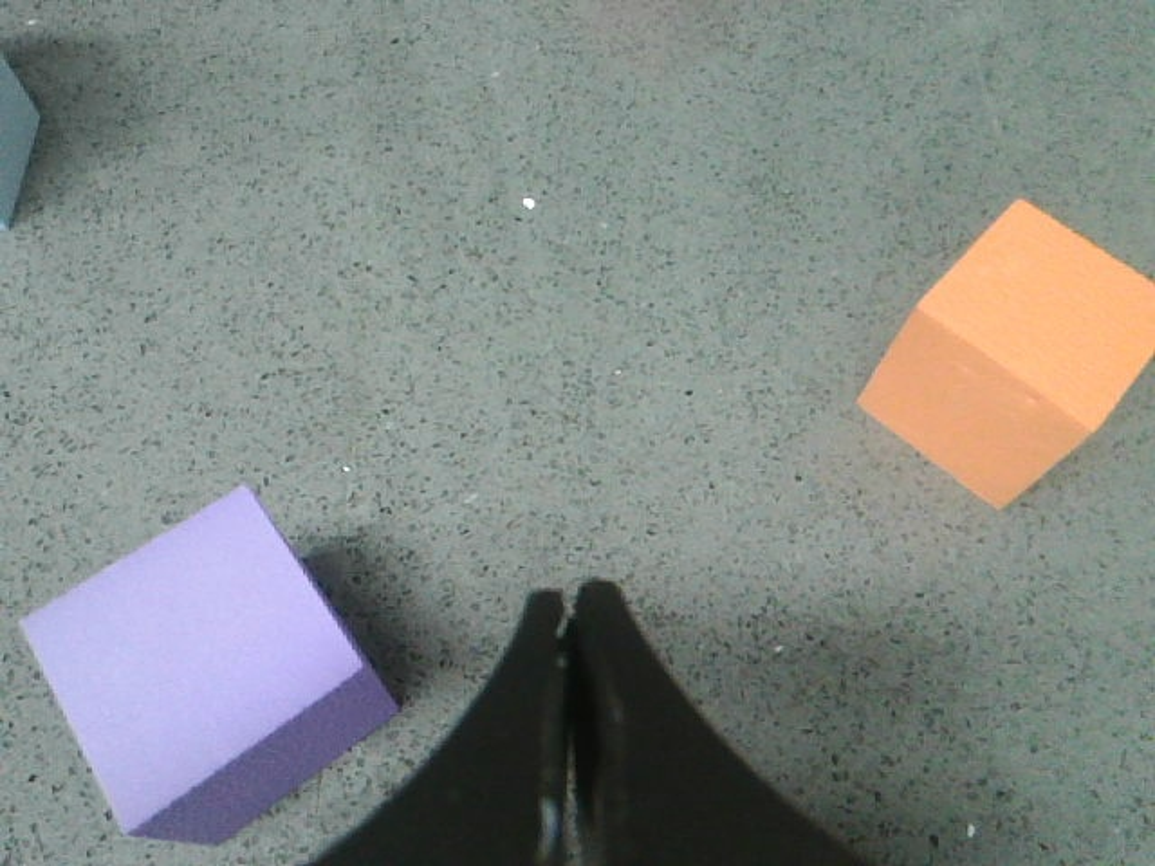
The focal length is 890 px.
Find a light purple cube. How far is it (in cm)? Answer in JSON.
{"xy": [206, 675], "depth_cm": 21.2}
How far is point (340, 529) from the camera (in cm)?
29.3
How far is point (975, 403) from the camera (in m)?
0.28
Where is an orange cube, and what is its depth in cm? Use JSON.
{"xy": [1016, 356], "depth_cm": 26.0}
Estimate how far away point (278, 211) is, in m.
0.35
